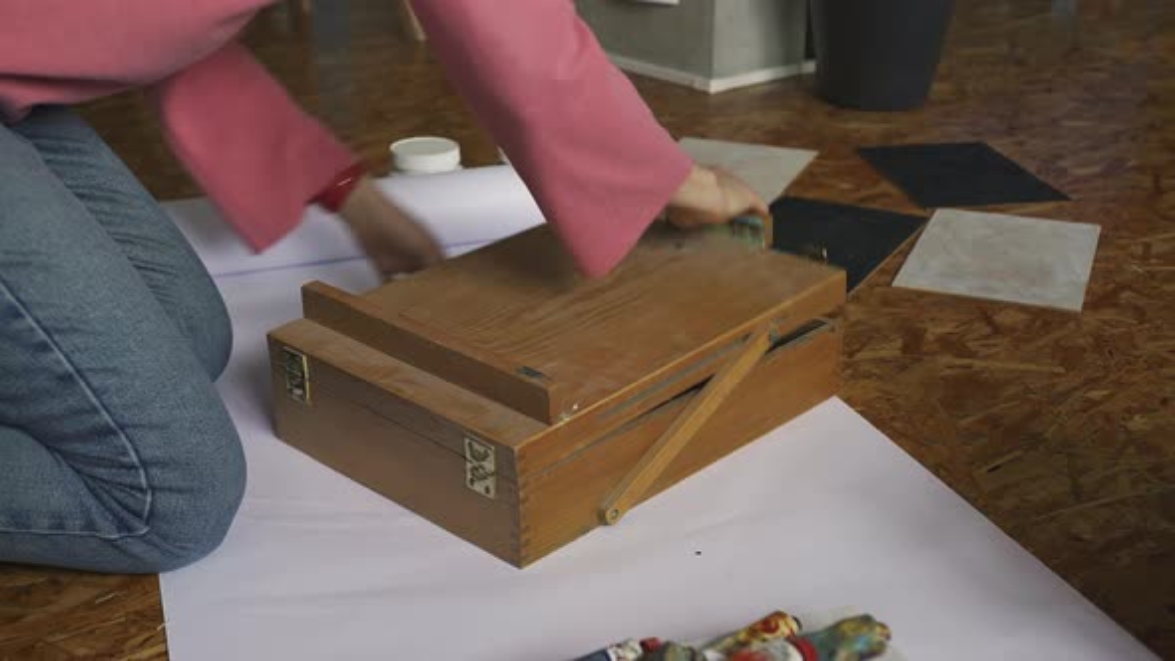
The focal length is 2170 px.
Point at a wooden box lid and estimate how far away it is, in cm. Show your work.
Position in the image: (574, 315)
Edges: (307, 315), (841, 291)
Size in pixels = sqrt((841 - 307)**2 + (315 - 291)**2) = 535 px
Real size ~ 45.9 cm
Depth = focal length * real size / size in pixels = 2170 * 45.9 / 535 = 186.2 cm
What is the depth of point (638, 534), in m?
1.790
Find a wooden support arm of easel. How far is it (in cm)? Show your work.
Position in the image: (684, 429)
Edges: (602, 520), (769, 327)
Size in pixels = sqrt((769 - 602)**2 + (520 - 327)**2) = 255 px
Real size ~ 21.3 cm
Depth = focal length * real size / size in pixels = 2170 * 21.3 / 255 = 181.3 cm
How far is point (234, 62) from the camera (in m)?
1.875
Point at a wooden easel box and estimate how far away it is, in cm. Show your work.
Position in the image: (548, 375)
Edges: (277, 423), (835, 327)
Size in pixels = sqrt((835 - 277)**2 + (423 - 327)**2) = 566 px
Real size ~ 47.6 cm
Depth = focal length * real size / size in pixels = 2170 * 47.6 / 566 = 182.5 cm
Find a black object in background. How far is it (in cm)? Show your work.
Position in the image: (958, 176)
Edges: (861, 156), (1068, 198)
Size in pixels = sqrt((1068 - 861)**2 + (198 - 156)**2) = 211 px
Real size ~ 26.0 cm
Depth = focal length * real size / size in pixels = 2170 * 26.0 / 211 = 267.4 cm
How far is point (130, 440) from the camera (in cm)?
167.9
